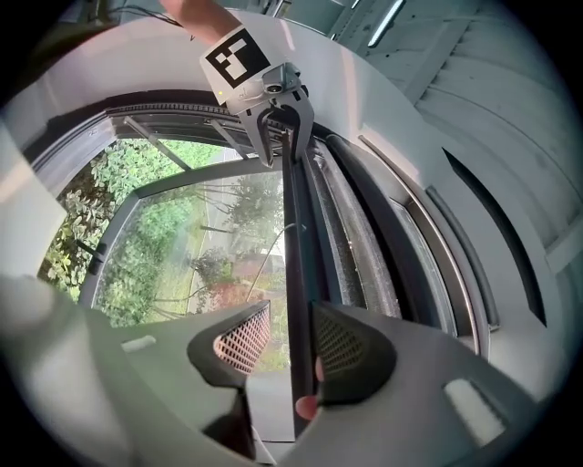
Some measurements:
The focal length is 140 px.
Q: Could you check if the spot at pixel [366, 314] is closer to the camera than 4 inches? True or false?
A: True.
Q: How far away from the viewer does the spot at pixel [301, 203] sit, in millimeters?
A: 155 millimeters.
